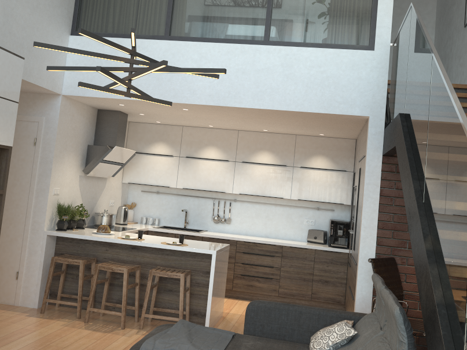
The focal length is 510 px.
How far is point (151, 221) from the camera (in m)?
7.920
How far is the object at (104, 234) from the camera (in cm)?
602.6
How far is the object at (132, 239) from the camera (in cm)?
578.8
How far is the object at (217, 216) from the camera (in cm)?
784.9
